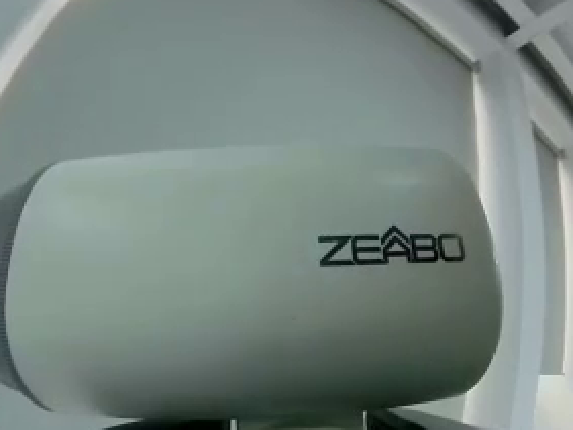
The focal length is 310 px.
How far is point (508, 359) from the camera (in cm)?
93.0
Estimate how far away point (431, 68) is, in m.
1.127
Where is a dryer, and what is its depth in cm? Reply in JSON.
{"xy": [251, 282], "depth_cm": 6.0}
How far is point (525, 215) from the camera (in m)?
1.030
